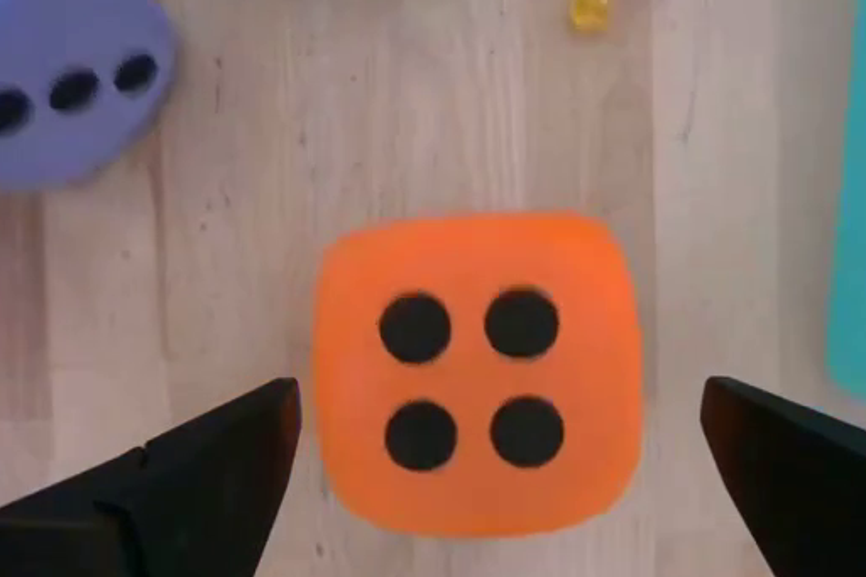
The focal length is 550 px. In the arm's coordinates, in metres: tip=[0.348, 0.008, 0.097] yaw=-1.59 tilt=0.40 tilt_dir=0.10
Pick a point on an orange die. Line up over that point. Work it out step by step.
Orange die: at (530, 467)
Going straight down, the gripper lands at: (497, 390)
Offset right in the picture ≈ 0.007 m
Offset up in the picture ≈ -0.018 m
Picture right, in the arm's axes = (cos(yaw), sin(yaw)) = (cos(-1.59), sin(-1.59)) = (-0.019, -1.000)
Picture up, in the arm's axes = (-sin(yaw), cos(yaw)) = (1.000, -0.019)
Move = offset right · picture right + offset up · picture up = 0.007 · (-0.019, -1.000) + (-0.018) · (1.000, -0.019) = (-0.018, -0.007) m
New position = tip + move = (0.348, 0.008) + (-0.018, -0.007) = (0.330, 0.001) m
Distance to move = √((-0.018)² + (-0.007)²) = 0.019 m
Already lined up (within 0.02 m)? 0.019 < 0.02, so yes
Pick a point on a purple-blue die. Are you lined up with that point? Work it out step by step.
Purple-blue die: at (36, 75)
Going straight down, the gripper lands at: (497, 390)
Offset right in the picture ≈ -0.131 m
Offset up in the picture ≈ 0.086 m
Picture right, in the arm's axes = (cos(yaw), sin(yaw)) = (cos(-1.59), sin(-1.59)) = (-0.019, -1.000)
Picture up, in the arm's axes = (-sin(yaw), cos(yaw)) = (1.000, -0.019)
Move = offset right · picture right + offset up · picture up = -0.131 · (-0.019, -1.000) + 0.086 · (1.000, -0.019) = (0.088, 0.129) m
New position = tip + move = (0.348, 0.008) + (0.088, 0.129) = (0.436, 0.137) m
Distance to move = √(0.088² + 0.129²) = 0.156 m
Lined up (within 0.02 m)? 0.156 ≥ 0.02, so no
